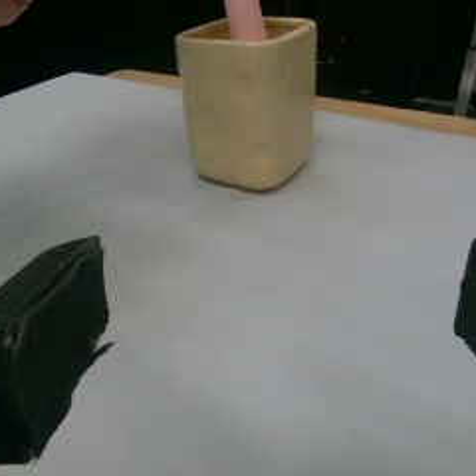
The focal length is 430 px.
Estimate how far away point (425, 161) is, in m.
0.357
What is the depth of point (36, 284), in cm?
7.3
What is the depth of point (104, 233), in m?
0.307
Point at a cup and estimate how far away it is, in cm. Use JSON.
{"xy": [248, 80], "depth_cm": 27.9}
